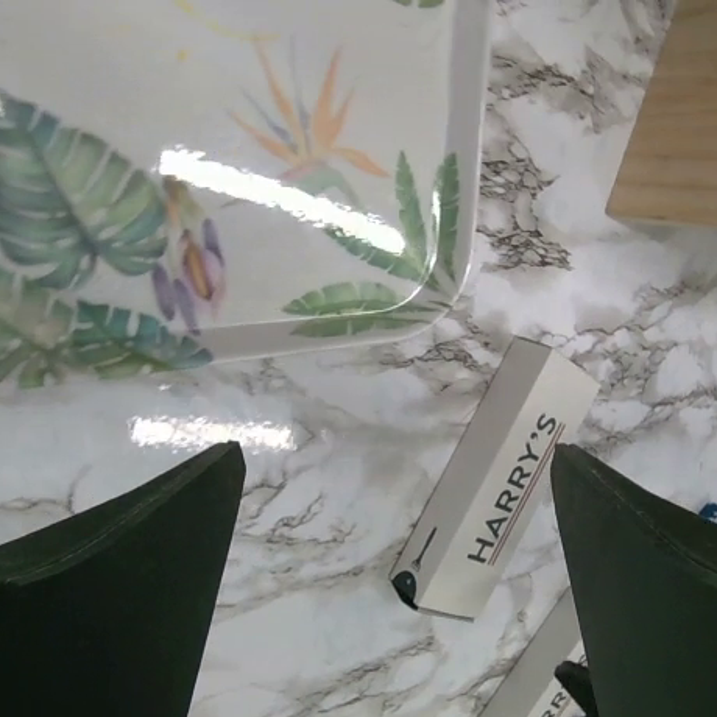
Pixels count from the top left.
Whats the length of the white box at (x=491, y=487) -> Around 16.5 centimeters.
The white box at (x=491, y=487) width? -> Around 6.1 centimeters.
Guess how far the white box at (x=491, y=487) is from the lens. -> Around 34.7 centimeters.
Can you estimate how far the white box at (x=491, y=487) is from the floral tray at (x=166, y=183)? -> Around 22.5 centimeters.
